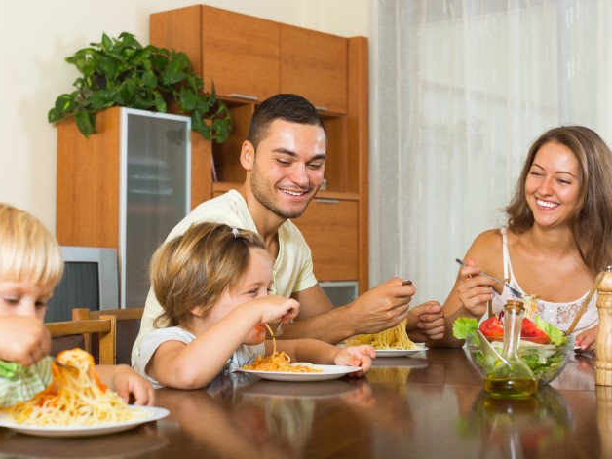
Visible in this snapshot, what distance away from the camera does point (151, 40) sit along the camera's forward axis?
4.74 metres

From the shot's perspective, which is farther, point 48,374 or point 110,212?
point 110,212

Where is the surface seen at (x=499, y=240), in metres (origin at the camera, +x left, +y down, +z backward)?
(-0.62, 0.03, -2.99)

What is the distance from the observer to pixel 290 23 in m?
5.78

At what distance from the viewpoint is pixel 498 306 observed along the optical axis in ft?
9.28

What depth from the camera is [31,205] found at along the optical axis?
13.9ft

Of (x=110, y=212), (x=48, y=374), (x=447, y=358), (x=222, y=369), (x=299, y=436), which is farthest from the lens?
(x=110, y=212)

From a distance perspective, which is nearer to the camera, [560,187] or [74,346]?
[74,346]

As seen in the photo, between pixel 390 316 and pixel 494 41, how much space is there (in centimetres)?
337

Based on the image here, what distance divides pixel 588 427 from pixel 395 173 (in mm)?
4322

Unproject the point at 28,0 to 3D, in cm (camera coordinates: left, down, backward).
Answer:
(126, -104, -420)

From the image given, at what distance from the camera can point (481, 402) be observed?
1.46 metres

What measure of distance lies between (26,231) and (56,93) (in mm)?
3174

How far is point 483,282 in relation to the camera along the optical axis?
2.44 m

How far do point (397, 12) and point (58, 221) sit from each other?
2.44 meters

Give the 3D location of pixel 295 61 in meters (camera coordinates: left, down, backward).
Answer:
(0.06, -0.92, -5.11)

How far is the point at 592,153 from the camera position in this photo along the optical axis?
2826 millimetres

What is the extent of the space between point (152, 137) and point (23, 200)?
65 cm

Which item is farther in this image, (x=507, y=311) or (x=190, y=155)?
(x=190, y=155)

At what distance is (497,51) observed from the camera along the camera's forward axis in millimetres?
5249

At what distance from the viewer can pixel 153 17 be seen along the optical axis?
4.74m

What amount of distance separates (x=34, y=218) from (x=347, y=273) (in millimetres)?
4122

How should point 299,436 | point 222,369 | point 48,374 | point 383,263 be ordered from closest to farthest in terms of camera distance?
1. point 299,436
2. point 48,374
3. point 222,369
4. point 383,263
